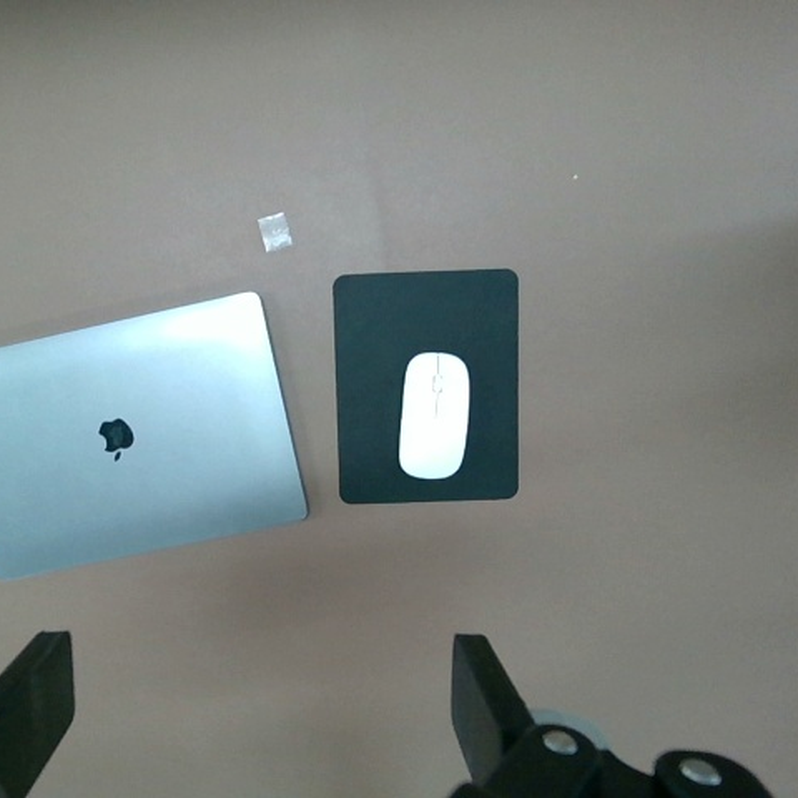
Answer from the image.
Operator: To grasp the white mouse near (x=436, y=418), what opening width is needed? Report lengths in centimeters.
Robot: 5.9 cm.
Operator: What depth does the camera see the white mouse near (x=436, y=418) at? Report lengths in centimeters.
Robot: 57.7 cm.
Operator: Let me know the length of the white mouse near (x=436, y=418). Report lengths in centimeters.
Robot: 11.4 cm.
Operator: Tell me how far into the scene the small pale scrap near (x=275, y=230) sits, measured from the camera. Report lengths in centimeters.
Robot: 56.5 cm.
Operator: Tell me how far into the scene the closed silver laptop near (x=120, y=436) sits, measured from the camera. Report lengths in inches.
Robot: 22.8 in.
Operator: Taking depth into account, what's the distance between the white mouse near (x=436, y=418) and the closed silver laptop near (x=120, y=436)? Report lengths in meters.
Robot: 0.284 m.
